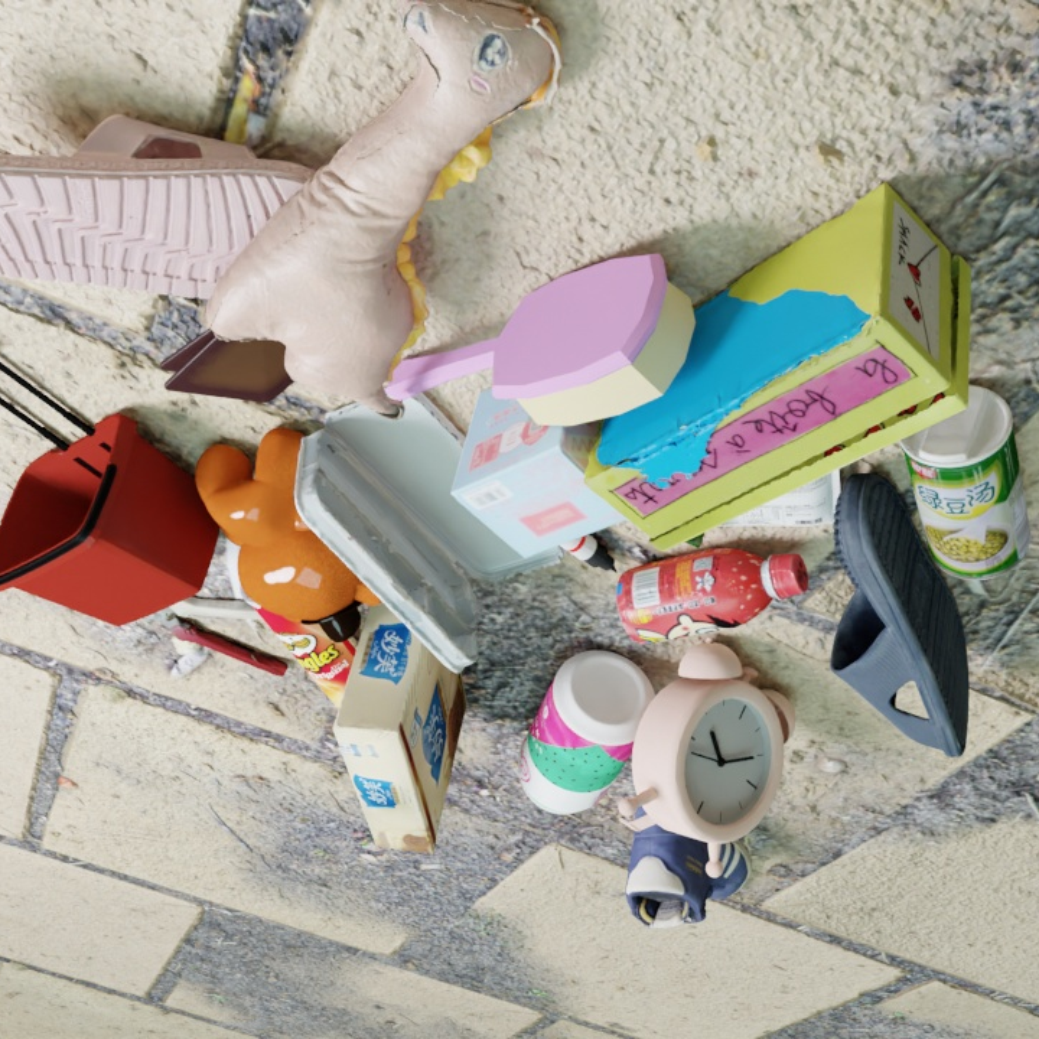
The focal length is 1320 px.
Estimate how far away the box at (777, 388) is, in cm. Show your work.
Edge pixels: (604, 499), (969, 268)
Actual size ≈ 25.0 cm
Size in the image = √((969 − 604)² + (499 − 268)²) = 432 px
Depth = focal length × actual size / size in the image = 1320 × 25.0 / 432 = 76.4 cm
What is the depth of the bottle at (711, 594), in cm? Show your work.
Edge pixels: (616, 610), (806, 567)
Actual size ≈ 14.4 cm
Size in the image = √((806 − 616)² + (610 − 567)²) = 195 px
Depth = focal length × actual size / size in the image = 1320 × 14.4 / 195 = 97.5 cm
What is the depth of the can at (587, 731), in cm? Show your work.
Edge pixels: (620, 655), (547, 812)
Actual size ≈ 15.0 cm
Size in the image = √((620 − 547)² + (812 − 655)²) = 173 px
Depth = focal length × actual size / size in the image = 1320 × 15.0 / 173 = 114.5 cm
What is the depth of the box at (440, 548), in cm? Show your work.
Edge pixels: (301, 439), (477, 623)
Actual size ≈ 18.3 cm
Size in the image = √((477 − 301)² + (623 − 439)²) = 255 px
Depth = focal length × actual size / size in the image = 1320 × 18.3 / 255 = 94.7 cm
